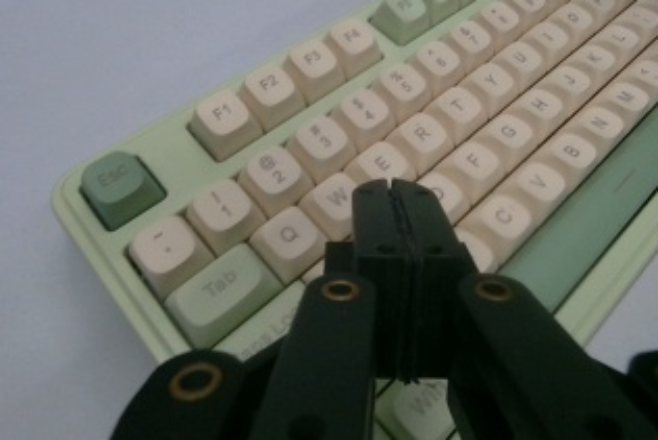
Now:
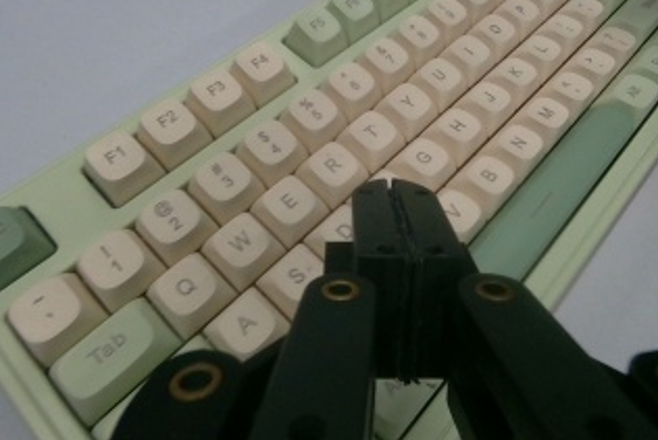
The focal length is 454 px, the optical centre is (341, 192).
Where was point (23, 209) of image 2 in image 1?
[137, 158]
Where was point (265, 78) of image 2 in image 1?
[357, 51]
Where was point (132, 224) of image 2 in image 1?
[237, 175]
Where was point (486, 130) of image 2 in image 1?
[566, 110]
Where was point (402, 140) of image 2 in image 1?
[485, 116]
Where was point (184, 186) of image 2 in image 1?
[284, 144]
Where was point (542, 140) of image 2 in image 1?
[623, 122]
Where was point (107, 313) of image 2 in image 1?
[214, 255]
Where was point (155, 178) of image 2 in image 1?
[256, 136]
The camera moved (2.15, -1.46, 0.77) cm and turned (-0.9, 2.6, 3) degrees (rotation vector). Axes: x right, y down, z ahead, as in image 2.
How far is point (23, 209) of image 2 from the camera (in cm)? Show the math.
Match in image 1: (137, 158)
Lens distortion: small
Corrected for the turn = (137, 158) rotated by (0.9, -2.6, -3) degrees = (110, 162)
Disparity in x = 110 - 23 = 87 px
Pixels from centre = 110 - 341 = -231 px
Depth = (focal length · move right - pixels from centre · move ahead) / disparity = (454 · 2.15 - (-231) · 0.77) / 87 = (976.1 - (-177.87)) / 87 = 1153.97 / 87 = 13.3 cm
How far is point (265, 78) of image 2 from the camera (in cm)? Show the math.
Match in image 1: (357, 51)
Lens distortion: small
Corrected for the turn = (357, 51) rotated by (0.9, -2.6, -3) degrees = (329, 43)
Disparity in x = 329 - 265 = 64 px
Pixels from centre = 329 - 341 = -12 px
Depth = (focal length · move right - pixels from centre · move ahead) / disparity = (454 · 2.15 - (-12) · 0.77) / 64 = (976.1 - (-9.24)) / 64 = 985.34 / 64 = 15.4 cm
